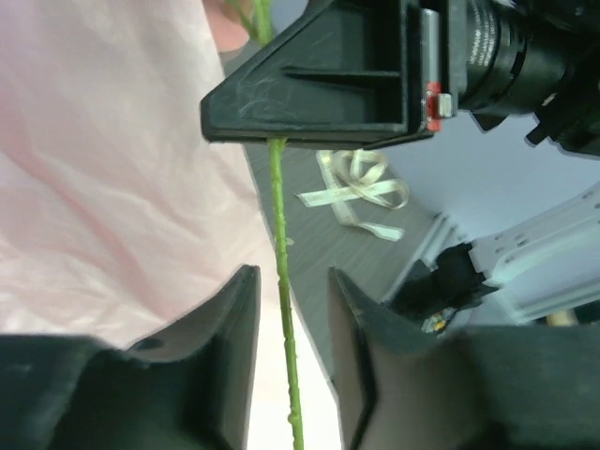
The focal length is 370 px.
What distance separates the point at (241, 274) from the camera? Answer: 13.0 cm
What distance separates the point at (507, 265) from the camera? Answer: 48.5 cm
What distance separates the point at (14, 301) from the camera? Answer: 31.2 cm
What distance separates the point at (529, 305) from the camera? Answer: 84.7 cm
